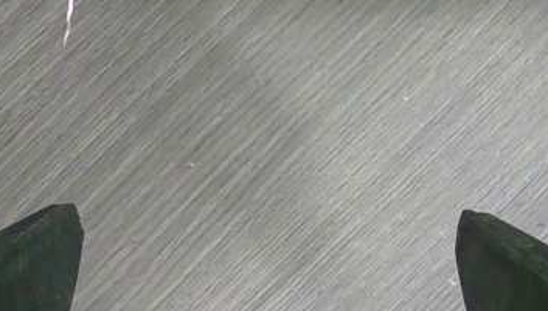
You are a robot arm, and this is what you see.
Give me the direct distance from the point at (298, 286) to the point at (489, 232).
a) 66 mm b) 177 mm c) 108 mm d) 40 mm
b) 177 mm
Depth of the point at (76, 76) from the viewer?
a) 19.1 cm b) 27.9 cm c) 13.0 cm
b) 27.9 cm
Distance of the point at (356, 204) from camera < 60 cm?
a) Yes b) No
a) Yes
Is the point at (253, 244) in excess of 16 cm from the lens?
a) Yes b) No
a) Yes
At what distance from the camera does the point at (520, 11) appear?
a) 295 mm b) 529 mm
a) 295 mm
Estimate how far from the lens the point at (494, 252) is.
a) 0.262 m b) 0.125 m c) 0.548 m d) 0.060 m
b) 0.125 m
